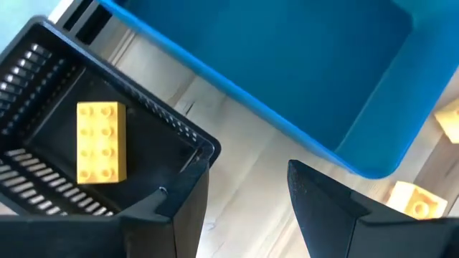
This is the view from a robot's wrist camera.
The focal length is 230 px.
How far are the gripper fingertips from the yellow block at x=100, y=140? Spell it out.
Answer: Fourteen centimetres.
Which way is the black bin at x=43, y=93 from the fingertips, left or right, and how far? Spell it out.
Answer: Left: sixteen centimetres.
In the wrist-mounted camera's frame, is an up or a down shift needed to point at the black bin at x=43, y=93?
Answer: Up.
